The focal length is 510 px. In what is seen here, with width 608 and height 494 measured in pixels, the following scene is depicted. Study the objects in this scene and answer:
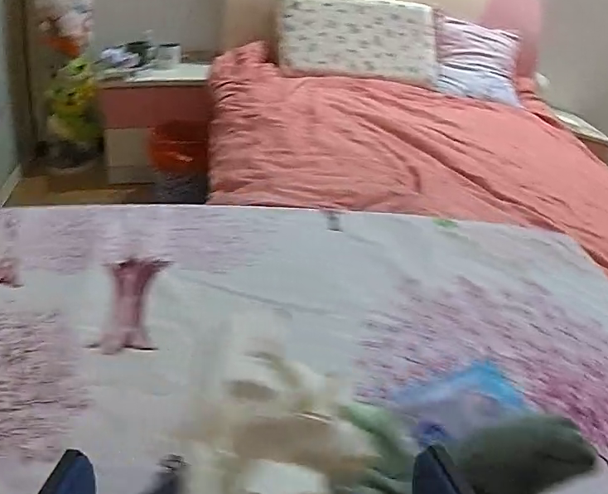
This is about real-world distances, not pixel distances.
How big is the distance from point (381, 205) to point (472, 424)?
841 millimetres

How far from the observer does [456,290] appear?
0.374 m

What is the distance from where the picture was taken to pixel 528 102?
211.6 centimetres

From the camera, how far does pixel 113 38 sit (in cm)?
198.7

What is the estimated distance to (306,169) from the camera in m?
1.163

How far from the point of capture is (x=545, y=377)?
307mm

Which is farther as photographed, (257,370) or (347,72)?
(347,72)

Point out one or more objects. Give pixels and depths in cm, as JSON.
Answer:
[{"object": "grey-green wad", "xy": [525, 453], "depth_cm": 17.9}, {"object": "blue packet", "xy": [459, 387], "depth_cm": 22.8}, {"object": "salmon cover", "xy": [426, 163], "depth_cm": 132.9}]

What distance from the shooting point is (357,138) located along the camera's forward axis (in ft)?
4.525

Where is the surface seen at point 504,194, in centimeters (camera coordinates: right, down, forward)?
(52.3, -15.0, 126.0)

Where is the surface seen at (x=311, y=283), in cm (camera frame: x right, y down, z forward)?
(0.6, 2.5, 35.6)

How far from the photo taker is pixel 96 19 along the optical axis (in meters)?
1.925

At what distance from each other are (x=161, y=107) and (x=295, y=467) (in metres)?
1.872

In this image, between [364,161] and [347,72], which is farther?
[347,72]

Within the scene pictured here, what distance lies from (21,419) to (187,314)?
0.122 meters

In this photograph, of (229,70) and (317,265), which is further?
(229,70)

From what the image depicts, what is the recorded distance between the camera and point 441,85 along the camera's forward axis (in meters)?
2.012

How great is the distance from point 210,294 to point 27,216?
18.9 cm
